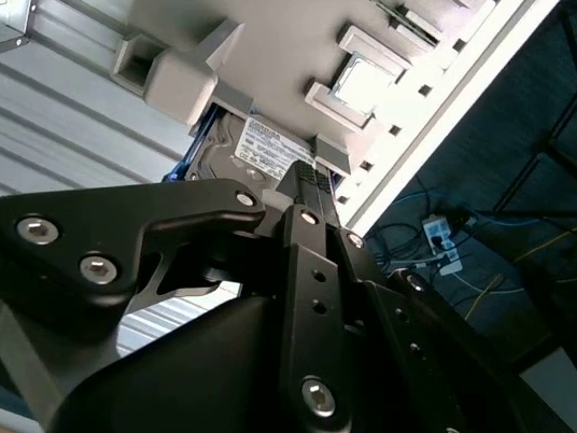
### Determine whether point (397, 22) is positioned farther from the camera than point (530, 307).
Nope.

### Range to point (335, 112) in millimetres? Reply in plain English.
341 millimetres.

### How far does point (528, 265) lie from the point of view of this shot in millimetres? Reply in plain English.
1436 millimetres.

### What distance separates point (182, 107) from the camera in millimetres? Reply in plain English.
Approximately 211 millimetres.

